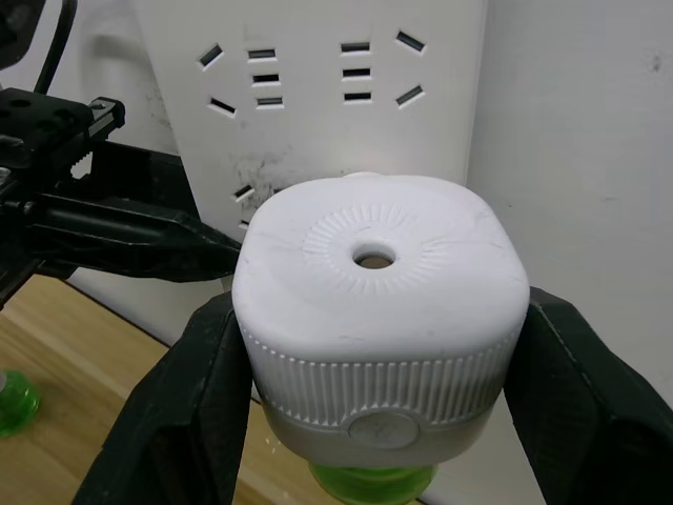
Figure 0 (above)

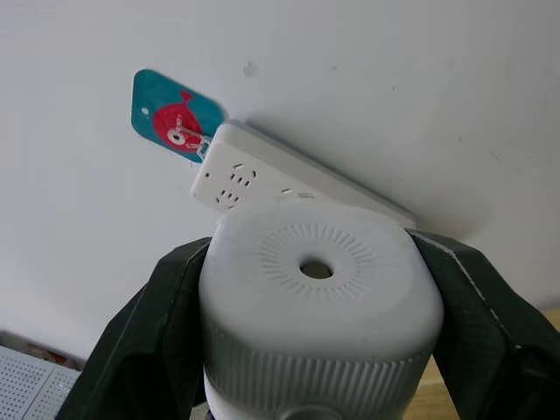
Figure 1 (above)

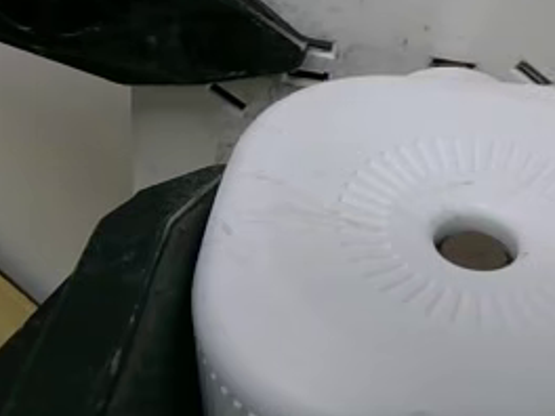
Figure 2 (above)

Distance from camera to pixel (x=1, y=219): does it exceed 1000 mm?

no

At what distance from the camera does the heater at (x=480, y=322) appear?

The depth is 71 mm.

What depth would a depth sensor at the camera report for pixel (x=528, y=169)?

The camera is 87 mm from pixel (x=528, y=169).

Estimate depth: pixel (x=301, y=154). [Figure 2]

I'd estimate 89 mm.

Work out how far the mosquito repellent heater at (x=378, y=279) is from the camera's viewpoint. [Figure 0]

Looks like 75 mm.

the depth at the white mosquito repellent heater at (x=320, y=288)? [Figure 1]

Roughly 75 mm from the viewpoint.

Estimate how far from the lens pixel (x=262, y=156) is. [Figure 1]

I'd say 249 mm.

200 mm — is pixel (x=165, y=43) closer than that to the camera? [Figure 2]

yes

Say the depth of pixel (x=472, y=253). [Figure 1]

It's about 73 mm away.

